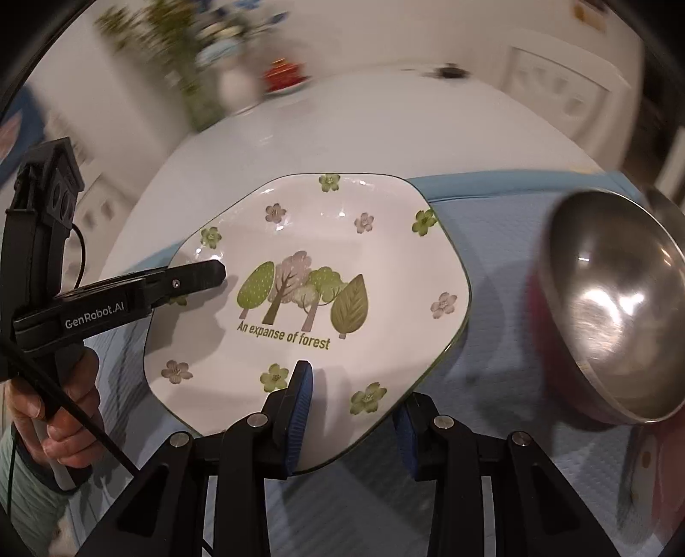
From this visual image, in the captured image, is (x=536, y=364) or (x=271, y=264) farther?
(x=271, y=264)

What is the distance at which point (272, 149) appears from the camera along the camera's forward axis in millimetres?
303

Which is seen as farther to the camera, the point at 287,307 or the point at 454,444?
the point at 287,307

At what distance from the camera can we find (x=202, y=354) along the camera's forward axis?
148 millimetres

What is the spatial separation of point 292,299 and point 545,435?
0.162 m

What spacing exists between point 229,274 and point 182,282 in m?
0.043

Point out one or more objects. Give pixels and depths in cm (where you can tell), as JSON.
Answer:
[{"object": "steel-lined pink bowl", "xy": [612, 300]}, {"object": "blue mat", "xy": [492, 239], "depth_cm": 14.9}]

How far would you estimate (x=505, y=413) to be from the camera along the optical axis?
10.3cm

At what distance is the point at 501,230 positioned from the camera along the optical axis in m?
0.151

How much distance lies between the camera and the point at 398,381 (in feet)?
0.322

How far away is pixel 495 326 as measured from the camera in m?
0.124

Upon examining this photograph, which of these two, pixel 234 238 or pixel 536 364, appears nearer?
pixel 536 364

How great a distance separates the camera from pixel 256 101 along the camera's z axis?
0.484 m

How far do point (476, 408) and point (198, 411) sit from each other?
14.4 cm

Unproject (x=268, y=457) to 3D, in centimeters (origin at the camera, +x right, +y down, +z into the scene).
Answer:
(-2.2, 4.5, 6.5)

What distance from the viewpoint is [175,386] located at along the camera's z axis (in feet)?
0.421

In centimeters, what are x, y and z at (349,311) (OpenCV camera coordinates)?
(0.3, 0.4, 14.3)

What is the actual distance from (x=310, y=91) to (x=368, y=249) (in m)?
0.544
